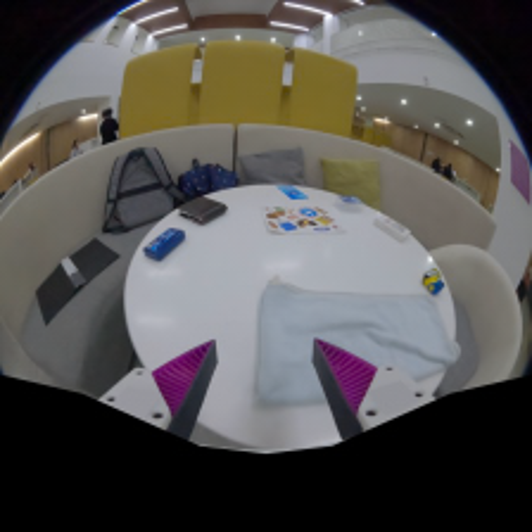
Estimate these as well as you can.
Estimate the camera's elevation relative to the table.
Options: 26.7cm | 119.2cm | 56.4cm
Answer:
26.7cm
